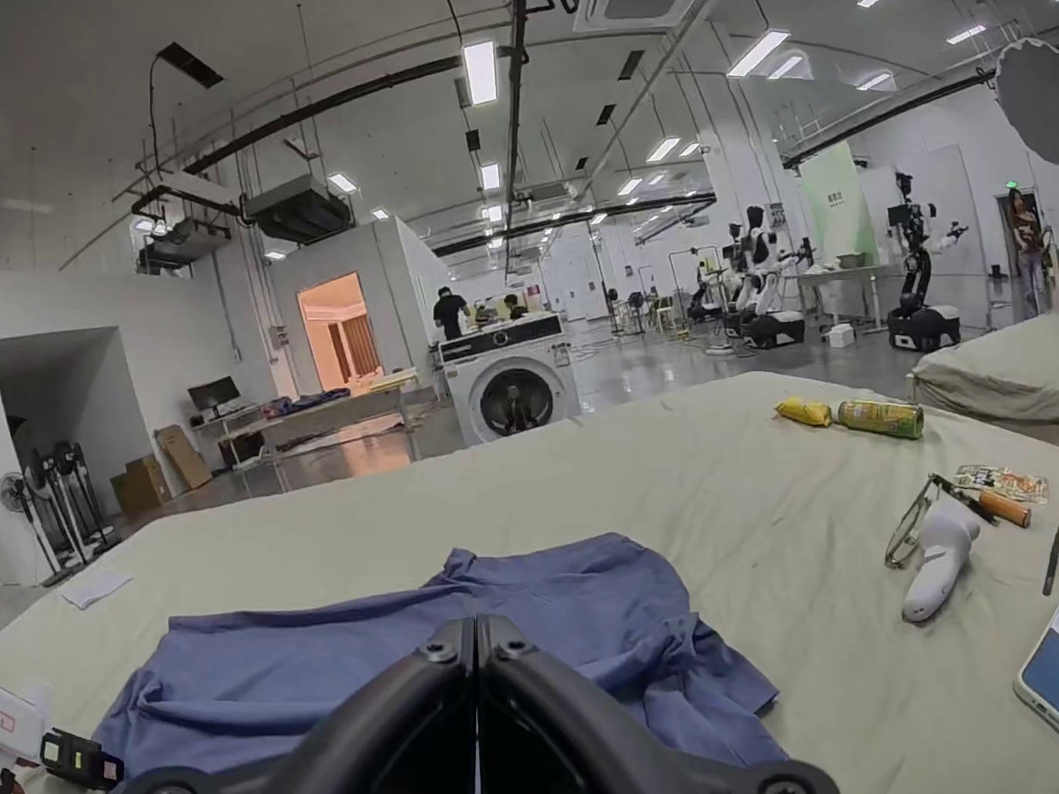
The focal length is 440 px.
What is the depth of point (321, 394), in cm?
205.8
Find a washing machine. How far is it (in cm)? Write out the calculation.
Pixel: (509, 373)
Endpoints: (451, 394), (570, 359)
Size in pixels = √((570 − 451)² + (394 − 359)²) = 124 px
Real size ≈ 59.3 cm
Distance from the camera = focal length × real size ÷ size in pixels = 440 × 59.3 ÷ 124 = 210.4 cm
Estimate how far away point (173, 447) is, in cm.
475.1
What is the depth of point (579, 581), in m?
0.441
